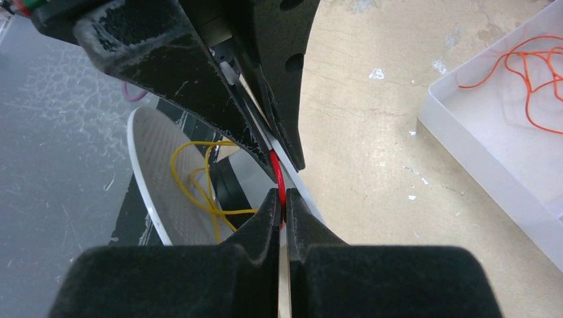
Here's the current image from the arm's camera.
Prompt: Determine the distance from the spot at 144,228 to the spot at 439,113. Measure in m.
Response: 0.352 m

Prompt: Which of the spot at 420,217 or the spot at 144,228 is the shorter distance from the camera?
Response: the spot at 420,217

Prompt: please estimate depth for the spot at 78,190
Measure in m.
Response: 0.393 m

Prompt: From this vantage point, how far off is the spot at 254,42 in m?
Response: 0.084 m

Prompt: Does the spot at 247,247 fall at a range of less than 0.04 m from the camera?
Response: no

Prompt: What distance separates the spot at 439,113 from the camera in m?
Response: 0.270 m

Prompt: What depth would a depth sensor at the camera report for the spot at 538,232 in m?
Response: 0.244 m

